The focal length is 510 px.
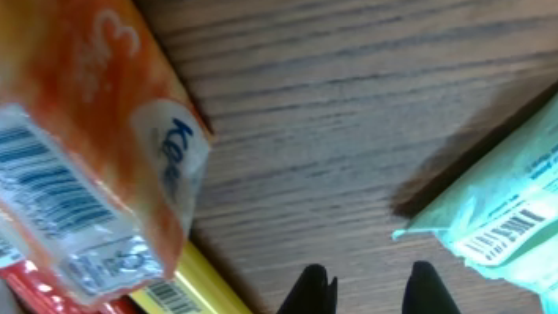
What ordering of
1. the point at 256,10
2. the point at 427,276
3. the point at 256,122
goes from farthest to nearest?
1. the point at 256,122
2. the point at 256,10
3. the point at 427,276

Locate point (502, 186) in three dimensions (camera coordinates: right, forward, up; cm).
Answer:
(6.3, 13.8, -0.9)

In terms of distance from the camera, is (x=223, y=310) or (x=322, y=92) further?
(x=223, y=310)

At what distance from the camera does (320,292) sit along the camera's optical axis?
0.083 metres

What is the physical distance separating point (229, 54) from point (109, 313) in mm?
103

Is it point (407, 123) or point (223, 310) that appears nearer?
point (407, 123)

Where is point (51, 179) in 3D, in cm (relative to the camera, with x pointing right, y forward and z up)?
(-4.0, 9.8, -0.4)

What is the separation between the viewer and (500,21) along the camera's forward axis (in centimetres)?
12.5

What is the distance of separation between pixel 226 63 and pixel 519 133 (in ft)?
0.281

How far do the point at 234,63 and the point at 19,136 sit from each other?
5.9 centimetres

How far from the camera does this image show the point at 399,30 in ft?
0.421

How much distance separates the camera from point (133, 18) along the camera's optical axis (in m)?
0.125

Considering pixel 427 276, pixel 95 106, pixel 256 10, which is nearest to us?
pixel 427 276

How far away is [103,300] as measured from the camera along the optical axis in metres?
0.116

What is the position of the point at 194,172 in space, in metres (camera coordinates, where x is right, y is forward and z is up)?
(-0.022, 0.142, -0.004)

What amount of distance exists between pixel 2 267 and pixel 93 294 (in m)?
0.072

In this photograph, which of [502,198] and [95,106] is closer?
[95,106]

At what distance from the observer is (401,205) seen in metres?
0.166

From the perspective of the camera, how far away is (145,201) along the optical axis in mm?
107

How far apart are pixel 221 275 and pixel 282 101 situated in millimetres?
75

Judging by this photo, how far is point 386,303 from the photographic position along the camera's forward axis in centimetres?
7.7

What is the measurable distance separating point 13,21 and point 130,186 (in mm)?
35

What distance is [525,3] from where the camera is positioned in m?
0.121
